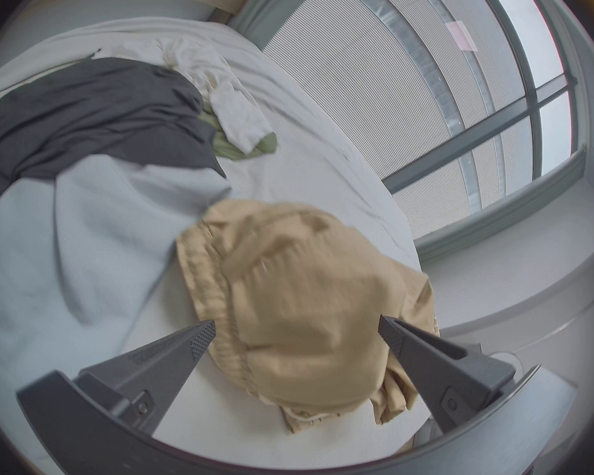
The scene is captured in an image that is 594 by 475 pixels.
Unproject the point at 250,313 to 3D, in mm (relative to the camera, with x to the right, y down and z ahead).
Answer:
(-31, 51, 111)

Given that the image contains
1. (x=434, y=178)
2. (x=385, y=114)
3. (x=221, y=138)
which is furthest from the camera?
(x=434, y=178)

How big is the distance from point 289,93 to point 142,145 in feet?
2.153

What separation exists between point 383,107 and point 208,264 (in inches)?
54.00

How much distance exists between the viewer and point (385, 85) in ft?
2.680

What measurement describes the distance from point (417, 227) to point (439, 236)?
23.7 cm

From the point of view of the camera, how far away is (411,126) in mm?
991

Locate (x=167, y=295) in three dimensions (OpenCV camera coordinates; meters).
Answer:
(-0.112, 0.051, 0.126)

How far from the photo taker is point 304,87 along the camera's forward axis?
900mm

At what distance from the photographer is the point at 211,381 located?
0.117 metres

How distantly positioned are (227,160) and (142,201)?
0.147 metres

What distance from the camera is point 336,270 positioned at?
0.111m

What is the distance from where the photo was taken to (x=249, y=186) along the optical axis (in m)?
0.245

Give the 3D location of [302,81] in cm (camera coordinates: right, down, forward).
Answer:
(4.0, -98.3, 87.2)

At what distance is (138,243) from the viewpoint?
0.112m

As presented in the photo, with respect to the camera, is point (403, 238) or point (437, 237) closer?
point (403, 238)

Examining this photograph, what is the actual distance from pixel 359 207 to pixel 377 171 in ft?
3.350

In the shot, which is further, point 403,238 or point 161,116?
point 403,238

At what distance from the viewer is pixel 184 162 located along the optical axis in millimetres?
153

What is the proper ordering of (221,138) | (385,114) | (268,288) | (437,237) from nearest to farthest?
(268,288), (221,138), (385,114), (437,237)

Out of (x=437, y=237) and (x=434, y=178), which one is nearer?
(x=434, y=178)

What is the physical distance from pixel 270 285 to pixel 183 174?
140 mm

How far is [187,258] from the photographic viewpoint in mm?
118
